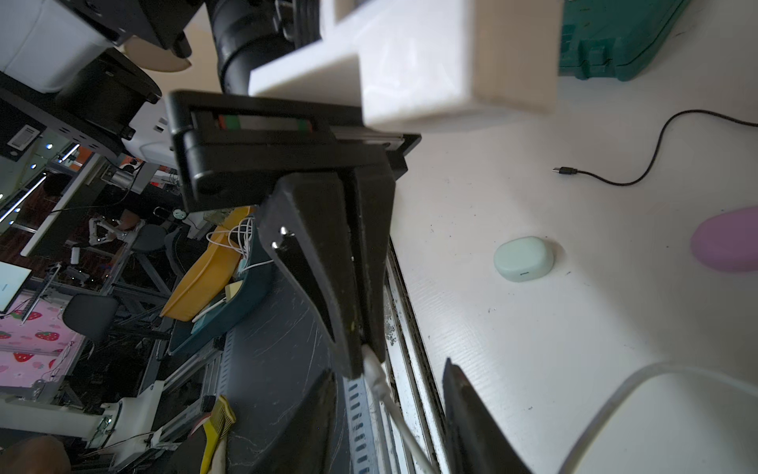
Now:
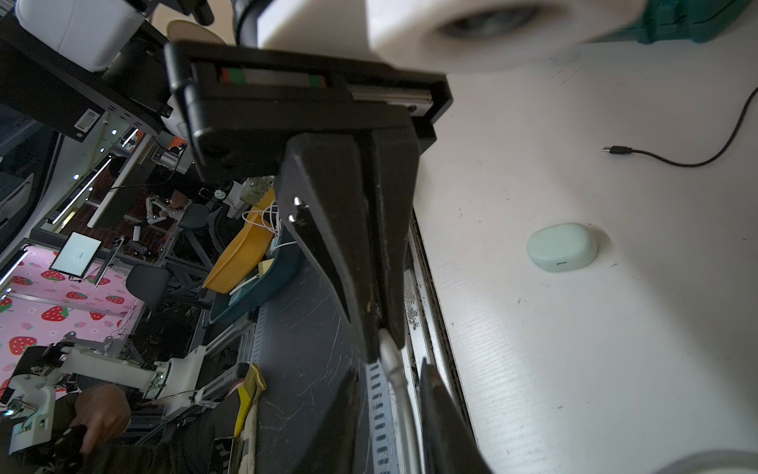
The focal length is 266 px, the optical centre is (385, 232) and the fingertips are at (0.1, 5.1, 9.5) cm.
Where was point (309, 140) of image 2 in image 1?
[299, 179]
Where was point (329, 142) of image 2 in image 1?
[316, 179]
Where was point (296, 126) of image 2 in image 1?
[287, 167]
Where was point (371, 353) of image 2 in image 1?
[355, 369]
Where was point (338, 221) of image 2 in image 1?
[324, 249]
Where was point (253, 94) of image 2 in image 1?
[247, 139]
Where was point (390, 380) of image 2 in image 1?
[373, 393]
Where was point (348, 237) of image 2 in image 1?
[334, 263]
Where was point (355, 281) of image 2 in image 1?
[341, 303]
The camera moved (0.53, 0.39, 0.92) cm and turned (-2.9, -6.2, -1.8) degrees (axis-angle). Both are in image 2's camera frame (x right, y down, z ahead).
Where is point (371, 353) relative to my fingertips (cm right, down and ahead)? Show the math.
Same point in image 1: (355, 369)
Lens distortion: small
With the camera's turn undone = (355, 369) rotated by (2.9, 6.2, 1.8) degrees = (380, 351)
Disparity in x = 380 - 371 = 9 px, too small to triangulate
Estimated depth ≈ 10.6 cm
Right of the camera ≈ -0.6 cm
Down from the camera ≈ 4.5 cm
Offset = (right, down, depth) - fingertips = (-0.6, 4.5, 10.6) - (0.1, 5.1, 9.5) = (-0.7, -0.6, 1.1) cm
Between the fingers? maybe
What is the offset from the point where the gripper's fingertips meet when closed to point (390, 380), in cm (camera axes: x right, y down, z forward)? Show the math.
Same point in image 1: (373, 393)
Lens distortion: small
With the camera's turn undone = (373, 393) rotated by (2.9, 6.2, 1.8) degrees = (397, 375)
Disparity in x = 397 - 390 = 7 px, too small to triangulate
Estimated depth ≈ 10.0 cm
Right of the camera ≈ 0.2 cm
Down from the camera ≈ 5.2 cm
Offset = (right, down, depth) - fingertips = (0.2, 5.2, 10.0) - (0.1, 5.1, 9.5) = (0.1, 0.1, 0.5) cm
Between the fingers? yes
